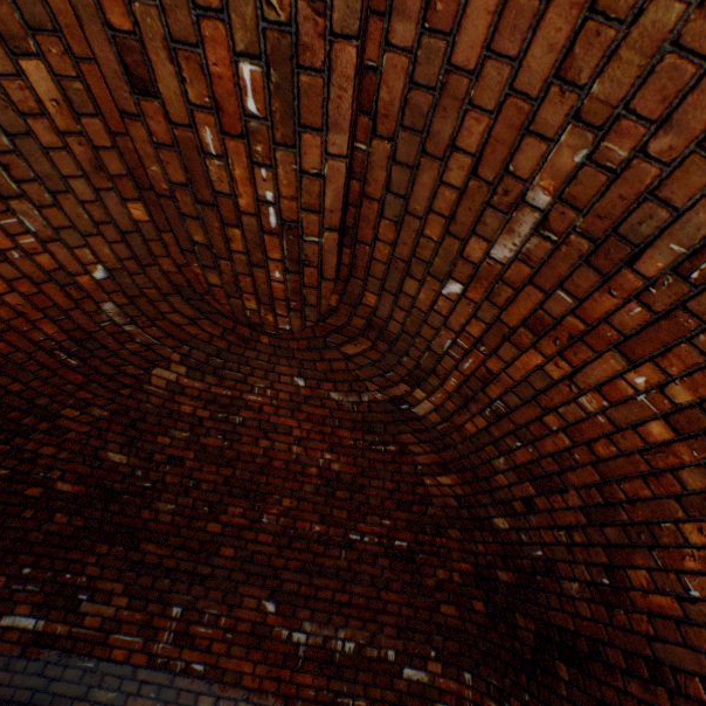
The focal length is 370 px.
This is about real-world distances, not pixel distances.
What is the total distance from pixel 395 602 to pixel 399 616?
0.38ft

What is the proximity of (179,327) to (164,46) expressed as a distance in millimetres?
1922

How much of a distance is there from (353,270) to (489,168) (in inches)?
34.7

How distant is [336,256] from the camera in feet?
5.71

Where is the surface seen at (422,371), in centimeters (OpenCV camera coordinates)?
(45, 12, 243)

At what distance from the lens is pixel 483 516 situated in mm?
2913

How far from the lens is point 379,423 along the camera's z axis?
3181 mm

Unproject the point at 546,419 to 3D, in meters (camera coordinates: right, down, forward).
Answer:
(0.94, 0.32, 1.83)

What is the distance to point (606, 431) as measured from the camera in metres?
1.56

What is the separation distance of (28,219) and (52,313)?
2.44ft

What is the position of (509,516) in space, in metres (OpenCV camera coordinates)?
(1.06, 1.11, 2.57)

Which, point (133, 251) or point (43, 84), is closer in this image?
point (43, 84)

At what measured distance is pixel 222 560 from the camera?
3.52m

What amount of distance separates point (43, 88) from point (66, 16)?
29 cm

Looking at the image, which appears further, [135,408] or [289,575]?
[289,575]

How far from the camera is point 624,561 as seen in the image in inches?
68.3

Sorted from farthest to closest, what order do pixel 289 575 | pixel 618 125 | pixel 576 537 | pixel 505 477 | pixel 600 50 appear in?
pixel 289 575, pixel 505 477, pixel 576 537, pixel 618 125, pixel 600 50

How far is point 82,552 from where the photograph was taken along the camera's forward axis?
3452mm

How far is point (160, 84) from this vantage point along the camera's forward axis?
3.83 feet

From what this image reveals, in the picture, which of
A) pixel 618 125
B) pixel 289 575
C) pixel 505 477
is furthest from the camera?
pixel 289 575

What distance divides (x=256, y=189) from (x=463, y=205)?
802 mm

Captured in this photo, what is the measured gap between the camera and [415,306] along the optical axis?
1973 mm

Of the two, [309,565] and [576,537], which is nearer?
[576,537]
